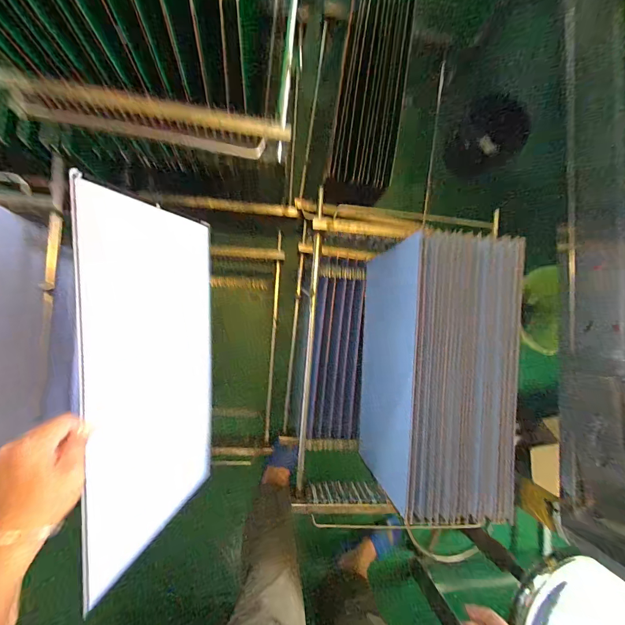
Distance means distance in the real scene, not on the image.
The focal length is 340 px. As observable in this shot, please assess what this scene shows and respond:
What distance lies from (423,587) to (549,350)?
832 millimetres

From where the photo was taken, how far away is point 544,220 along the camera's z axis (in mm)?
641

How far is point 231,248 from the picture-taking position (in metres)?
0.972

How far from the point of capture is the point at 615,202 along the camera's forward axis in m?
0.497

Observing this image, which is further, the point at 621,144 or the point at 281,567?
the point at 281,567

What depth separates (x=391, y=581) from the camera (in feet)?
3.356

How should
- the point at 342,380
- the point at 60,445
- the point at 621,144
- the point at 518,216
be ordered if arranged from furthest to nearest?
the point at 342,380
the point at 518,216
the point at 621,144
the point at 60,445

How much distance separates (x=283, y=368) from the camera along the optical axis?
0.957 m

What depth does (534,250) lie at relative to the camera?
67.1 centimetres

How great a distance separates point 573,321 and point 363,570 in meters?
0.954

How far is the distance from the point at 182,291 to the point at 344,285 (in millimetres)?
421

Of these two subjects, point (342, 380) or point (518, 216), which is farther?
point (342, 380)

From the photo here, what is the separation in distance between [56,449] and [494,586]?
112.5 centimetres

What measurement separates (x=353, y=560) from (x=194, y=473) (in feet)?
2.405

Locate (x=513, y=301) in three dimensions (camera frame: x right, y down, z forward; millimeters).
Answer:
(367, -21, 613)

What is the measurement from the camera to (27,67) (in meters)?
0.451

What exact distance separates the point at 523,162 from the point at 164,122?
698 millimetres

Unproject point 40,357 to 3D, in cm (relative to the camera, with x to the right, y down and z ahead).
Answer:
(-51.4, 8.6, 63.5)

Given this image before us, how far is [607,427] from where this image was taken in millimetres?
539

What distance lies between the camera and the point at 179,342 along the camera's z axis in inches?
24.75

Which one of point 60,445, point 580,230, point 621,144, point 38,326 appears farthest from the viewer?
point 38,326

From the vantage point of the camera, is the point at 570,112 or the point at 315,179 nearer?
the point at 570,112

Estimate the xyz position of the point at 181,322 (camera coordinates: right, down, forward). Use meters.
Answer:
(-0.244, 0.018, 0.625)
